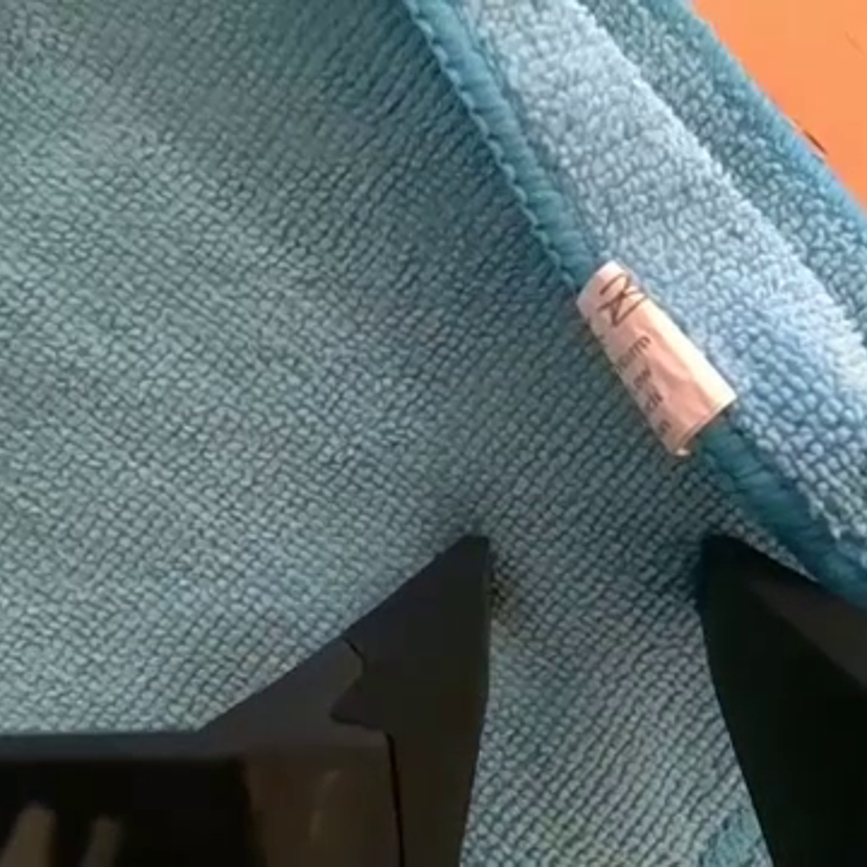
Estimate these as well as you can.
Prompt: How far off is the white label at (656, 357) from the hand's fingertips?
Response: ~1.3 in.

